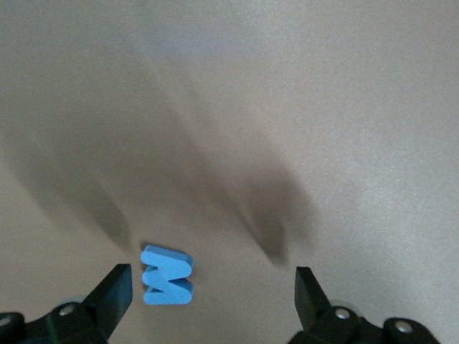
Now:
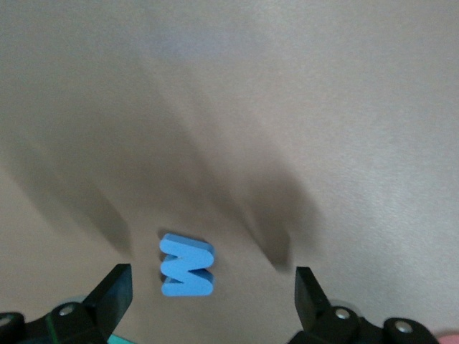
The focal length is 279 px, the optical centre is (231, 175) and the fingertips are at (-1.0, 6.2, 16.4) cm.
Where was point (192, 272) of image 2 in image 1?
[172, 282]
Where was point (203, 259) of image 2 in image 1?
[182, 270]
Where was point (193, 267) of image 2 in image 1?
[173, 277]
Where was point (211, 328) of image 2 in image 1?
[192, 334]
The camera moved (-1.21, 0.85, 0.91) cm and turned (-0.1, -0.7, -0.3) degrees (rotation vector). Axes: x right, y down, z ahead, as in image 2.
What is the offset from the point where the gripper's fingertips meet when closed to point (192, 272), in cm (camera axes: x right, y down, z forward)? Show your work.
Same point in image 1: (172, 282)
Lens distortion: small
Corrected for the turn = (172, 282) rotated by (0.1, 0.7, 0.3) degrees = (175, 281)
Parallax in x = 175 - 192 = -17 px
Pixels from centre = 175 - 231 = -56 px
Depth = (focal length * move right - pixels from centre * move ahead) / parallax = (279 * (-1.21) - (-56) * 0.91) / (-17) = (-337.59 - (-50.96)) / (-17) = -286.63 / (-17) = 16.9 cm
Right of the camera = (x - centre x) * depth / focal length = (192 - 231) * 16.9 / 279 = -2.4 cm
Down from the camera = (y - centre y) * depth / focal length = (272 - 175) * 16.9 / 279 = 5.9 cm
From the fingertips = (right, down, depth) - fingertips = (-2.4, 5.9, 16.9) - (-1.0, 6.2, 16.4) = (-1.4, -0.3, 0.5) cm
Between the fingers? yes
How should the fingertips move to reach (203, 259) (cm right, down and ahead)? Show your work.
Same point in image 1: (182, 270)
Lens distortion: small
Corrected for the turn = (182, 270) rotated by (0.1, 0.7, 0.3) degrees = (185, 269)
Parallax in x = 185 - 203 = -18 px
Pixels from centre = 185 - 231 = -46 px
Depth = (focal length * move right - pixels from centre * move ahead) / parallax = (279 * (-1.21) - (-46) * 0.91) / (-18) = (-337.59 - (-41.86)) / (-18) = -295.73 / (-18) = 16.4 cm
Right of the camera = (x - centre x) * depth / focal length = (203 - 231) * 16.4 / 279 = -1.6 cm
Down from the camera = (y - centre y) * depth / focal length = (259 - 175) * 16.4 / 279 = 4.9 cm
From the fingertips = (right, down, depth) - fingertips = (-1.6, 4.9, 16.4) - (-1.0, 6.2, 16.4) = (-0.6, -1.3, 0.0) cm
Between the fingers? maybe
